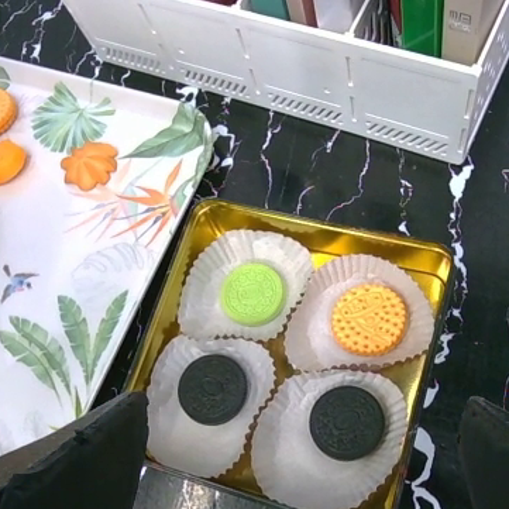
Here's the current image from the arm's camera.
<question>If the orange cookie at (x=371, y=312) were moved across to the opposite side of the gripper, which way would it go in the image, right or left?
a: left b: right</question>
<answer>a: left</answer>
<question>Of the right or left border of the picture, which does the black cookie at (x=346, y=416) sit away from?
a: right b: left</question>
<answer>b: left</answer>
